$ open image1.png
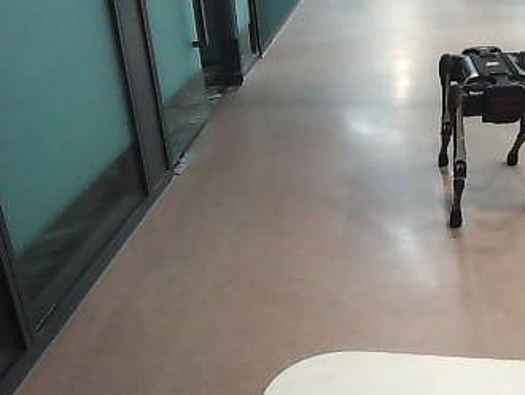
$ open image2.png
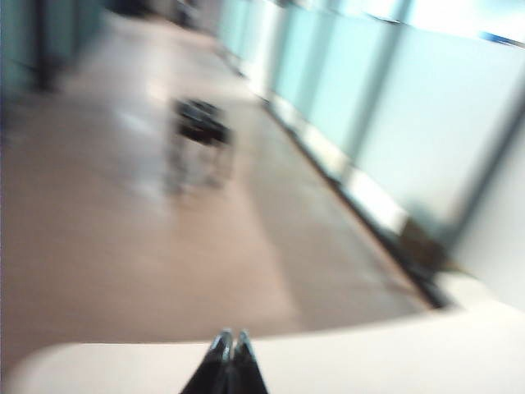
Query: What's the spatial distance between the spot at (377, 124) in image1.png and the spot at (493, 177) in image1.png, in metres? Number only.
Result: 0.66
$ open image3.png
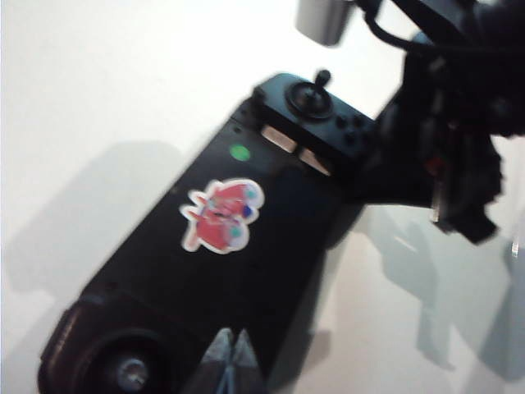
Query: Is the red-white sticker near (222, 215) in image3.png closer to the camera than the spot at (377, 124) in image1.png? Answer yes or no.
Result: Yes.
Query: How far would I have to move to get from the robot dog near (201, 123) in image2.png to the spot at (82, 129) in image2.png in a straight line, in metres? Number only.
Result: 0.93
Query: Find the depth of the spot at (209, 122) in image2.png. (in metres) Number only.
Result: 2.30
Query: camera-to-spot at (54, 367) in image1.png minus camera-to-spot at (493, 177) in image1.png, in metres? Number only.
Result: -0.76
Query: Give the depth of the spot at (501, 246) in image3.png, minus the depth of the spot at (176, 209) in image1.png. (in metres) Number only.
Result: -2.05
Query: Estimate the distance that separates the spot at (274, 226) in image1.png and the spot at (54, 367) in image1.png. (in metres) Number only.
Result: 0.77
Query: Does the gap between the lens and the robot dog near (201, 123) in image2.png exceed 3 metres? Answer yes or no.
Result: No.
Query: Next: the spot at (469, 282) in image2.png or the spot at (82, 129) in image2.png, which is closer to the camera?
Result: spot at (469, 282) in image2.png
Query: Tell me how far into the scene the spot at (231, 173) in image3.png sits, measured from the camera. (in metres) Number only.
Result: 0.19
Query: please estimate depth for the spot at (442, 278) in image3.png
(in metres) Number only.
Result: 0.26
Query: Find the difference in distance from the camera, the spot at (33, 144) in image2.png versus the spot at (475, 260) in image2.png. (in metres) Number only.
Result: 0.71
